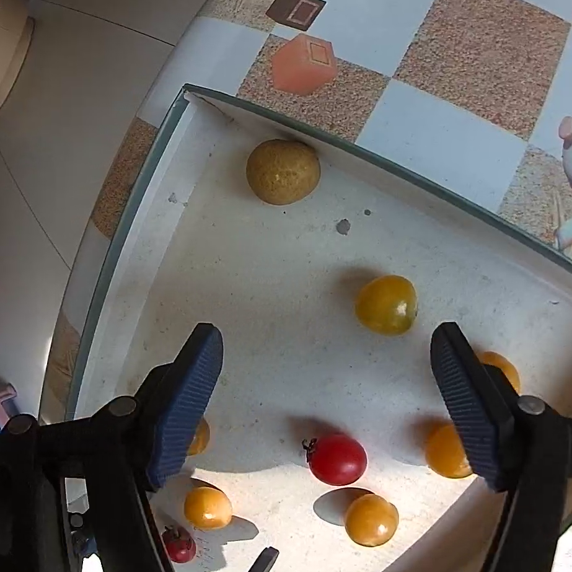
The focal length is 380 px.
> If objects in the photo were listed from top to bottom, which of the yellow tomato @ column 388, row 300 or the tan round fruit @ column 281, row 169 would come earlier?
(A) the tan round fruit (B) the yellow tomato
(A)
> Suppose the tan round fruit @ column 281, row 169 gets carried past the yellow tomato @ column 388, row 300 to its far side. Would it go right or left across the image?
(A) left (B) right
(B)
